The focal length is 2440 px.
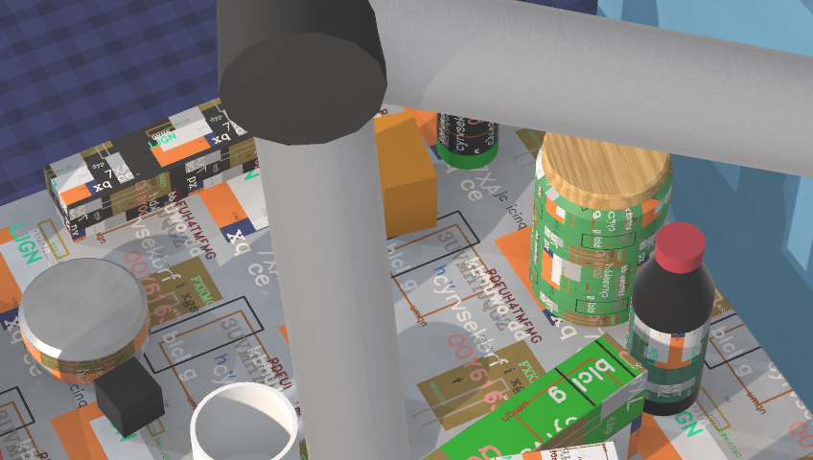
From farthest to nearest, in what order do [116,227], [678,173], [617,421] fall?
[678,173] > [116,227] > [617,421]

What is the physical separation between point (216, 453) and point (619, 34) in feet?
2.385

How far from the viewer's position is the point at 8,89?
274.5 centimetres

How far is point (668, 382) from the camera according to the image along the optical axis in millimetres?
1556

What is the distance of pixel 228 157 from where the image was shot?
1.693 meters

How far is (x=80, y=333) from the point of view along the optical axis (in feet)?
5.198

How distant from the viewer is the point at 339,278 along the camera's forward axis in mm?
944

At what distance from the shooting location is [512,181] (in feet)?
5.612

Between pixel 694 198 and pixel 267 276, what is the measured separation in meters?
0.365

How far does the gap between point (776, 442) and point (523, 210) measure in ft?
0.818

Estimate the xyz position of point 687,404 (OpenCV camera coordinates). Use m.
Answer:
(0.183, 0.114, 1.585)

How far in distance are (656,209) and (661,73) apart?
2.213 ft

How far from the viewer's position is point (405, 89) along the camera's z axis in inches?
33.87

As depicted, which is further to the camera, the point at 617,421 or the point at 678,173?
the point at 678,173

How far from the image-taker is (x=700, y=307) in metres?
1.504

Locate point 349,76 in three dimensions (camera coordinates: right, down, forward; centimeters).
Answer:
(-2.0, -5.3, 84.0)

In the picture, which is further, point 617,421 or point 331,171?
point 617,421
